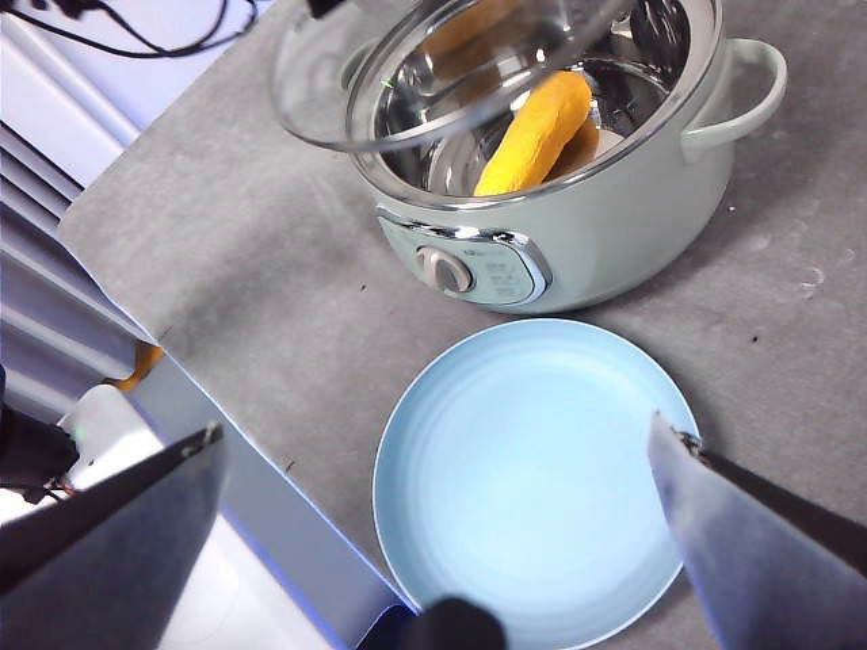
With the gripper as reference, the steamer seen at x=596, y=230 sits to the right.
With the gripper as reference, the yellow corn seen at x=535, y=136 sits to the right.
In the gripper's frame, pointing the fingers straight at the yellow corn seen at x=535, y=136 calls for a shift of 6.3 cm right and 4.1 cm up.
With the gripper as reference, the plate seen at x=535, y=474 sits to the right.
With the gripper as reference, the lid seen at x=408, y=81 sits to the left.
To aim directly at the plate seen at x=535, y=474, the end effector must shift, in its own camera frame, down.
